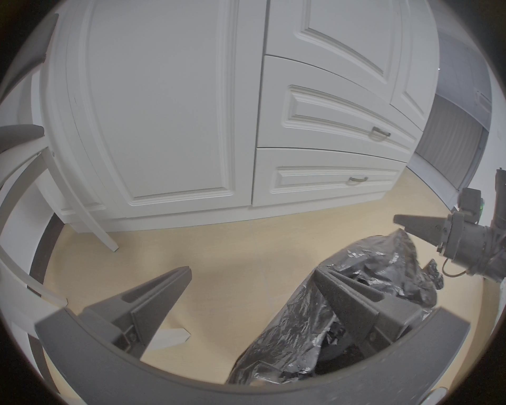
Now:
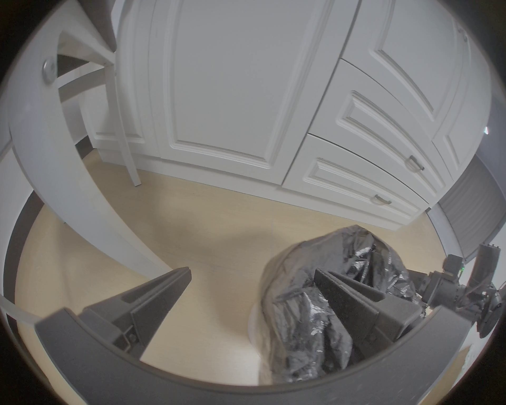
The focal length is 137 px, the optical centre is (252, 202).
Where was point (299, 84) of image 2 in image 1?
[229, 101]
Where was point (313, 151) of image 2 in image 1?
[270, 162]
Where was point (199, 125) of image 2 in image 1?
[148, 177]
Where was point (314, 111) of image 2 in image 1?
[255, 123]
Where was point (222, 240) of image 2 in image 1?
[212, 280]
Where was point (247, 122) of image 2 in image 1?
[192, 159]
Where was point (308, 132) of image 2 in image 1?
[257, 146]
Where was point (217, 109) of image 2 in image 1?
[157, 156]
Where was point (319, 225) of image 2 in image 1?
[303, 227]
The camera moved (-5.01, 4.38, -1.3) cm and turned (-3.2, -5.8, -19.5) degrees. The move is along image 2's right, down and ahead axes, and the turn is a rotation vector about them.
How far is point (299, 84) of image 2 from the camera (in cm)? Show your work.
Same point in image 1: (229, 101)
Lens distortion: too large to triangulate
Depth by eye ≈ 21.2 cm
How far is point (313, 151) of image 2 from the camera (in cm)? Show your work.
Same point in image 1: (270, 162)
Lens distortion: too large to triangulate
Depth by eye ≈ 31.9 cm
